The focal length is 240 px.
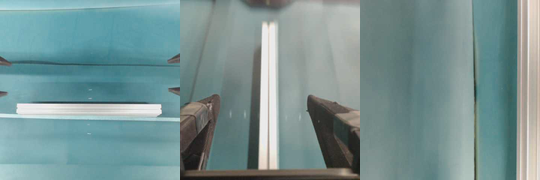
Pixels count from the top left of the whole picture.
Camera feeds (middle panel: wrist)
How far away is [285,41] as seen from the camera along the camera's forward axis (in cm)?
59.6

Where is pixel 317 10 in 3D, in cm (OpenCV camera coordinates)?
(13.6, -22.9, 68.1)

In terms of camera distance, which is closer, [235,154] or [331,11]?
[235,154]

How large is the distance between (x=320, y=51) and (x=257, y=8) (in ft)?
0.715

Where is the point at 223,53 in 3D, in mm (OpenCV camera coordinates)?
(-110, -87, 558)

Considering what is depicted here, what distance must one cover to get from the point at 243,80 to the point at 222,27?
171 millimetres

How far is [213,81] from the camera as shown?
517mm

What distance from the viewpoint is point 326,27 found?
2.104 feet

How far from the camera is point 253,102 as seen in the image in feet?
1.633

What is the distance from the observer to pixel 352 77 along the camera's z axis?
0.557 m

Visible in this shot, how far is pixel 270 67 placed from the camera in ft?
1.709

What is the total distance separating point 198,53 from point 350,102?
0.362 m

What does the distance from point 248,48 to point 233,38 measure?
0.158 ft

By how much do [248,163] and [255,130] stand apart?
0.214 feet

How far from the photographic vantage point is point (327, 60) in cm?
57.5

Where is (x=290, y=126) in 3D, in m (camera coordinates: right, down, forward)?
(0.041, 0.073, 0.478)

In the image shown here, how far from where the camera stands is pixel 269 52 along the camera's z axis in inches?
21.56

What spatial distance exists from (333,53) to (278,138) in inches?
10.41

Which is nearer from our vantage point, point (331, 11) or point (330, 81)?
point (330, 81)

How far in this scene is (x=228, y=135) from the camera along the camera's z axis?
0.456 meters
